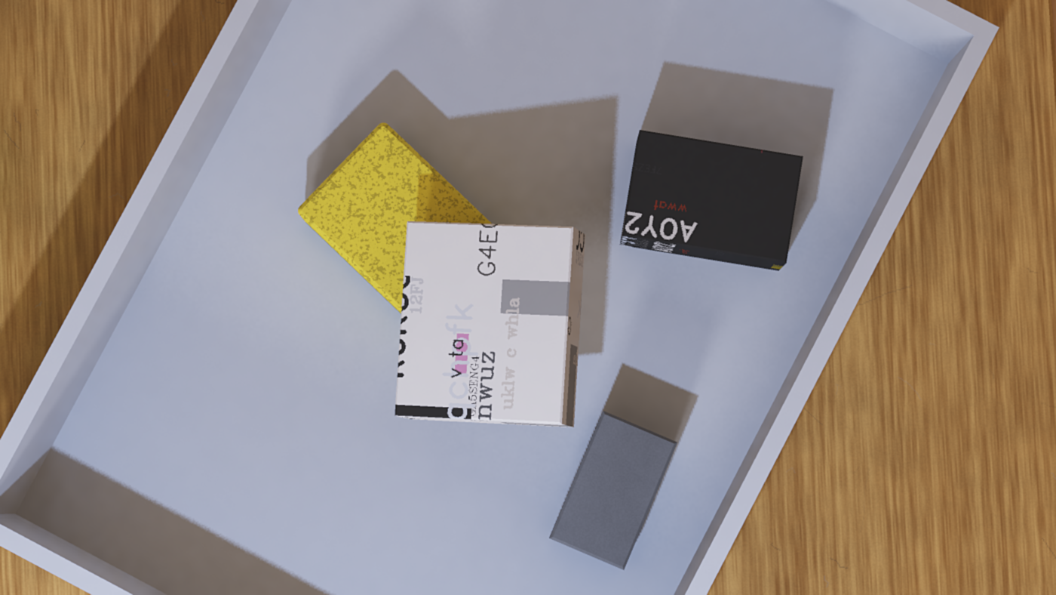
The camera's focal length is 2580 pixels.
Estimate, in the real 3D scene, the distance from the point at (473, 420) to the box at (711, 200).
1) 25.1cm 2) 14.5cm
2)

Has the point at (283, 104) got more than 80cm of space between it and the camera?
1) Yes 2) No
1)

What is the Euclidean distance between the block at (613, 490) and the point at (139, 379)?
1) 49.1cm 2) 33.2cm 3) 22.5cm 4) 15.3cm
3)

